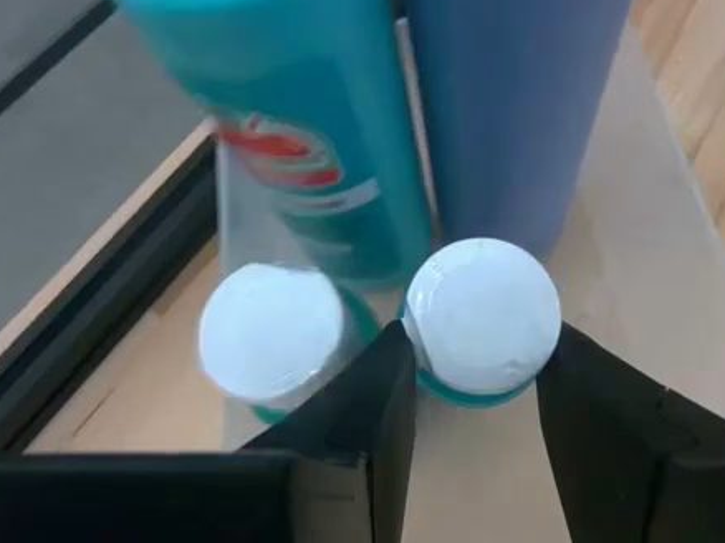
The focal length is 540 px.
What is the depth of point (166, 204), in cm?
20.9
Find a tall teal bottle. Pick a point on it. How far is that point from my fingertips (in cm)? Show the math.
Where the fingertips would meet: at (483, 344), depth ~ 11.0 cm
Tall teal bottle: at (262, 20), depth ~ 8.4 cm
Ahead = object depth - fingertip depth = 8.4 - 11.0 = -2.6 cm
Right of the fingertips ~ -3.7 cm
Down from the fingertips ~ -5.5 cm
Straight-line distance = sqrt(ahead**2 + right**2 + down**2) = sqrt((-2.6)**2 + (-3.7)**2 + (-5.5)**2) = 7.1 cm
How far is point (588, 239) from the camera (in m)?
0.20
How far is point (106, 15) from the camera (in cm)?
152.0
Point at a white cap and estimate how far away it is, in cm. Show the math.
Position in the image: (484, 317)
Edge pixels: (449, 247), (518, 387)
Size in pixels = sqrt((518 - 449)**2 + (387 - 247)**2) = 156 px
Physical size ~ 2.7 cm
Distance = focal length * physical size / size in pixels = 540 * 2.7 / 156 = 9.3 cm
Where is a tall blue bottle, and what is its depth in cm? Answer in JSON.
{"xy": [517, 7], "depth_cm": 9.1}
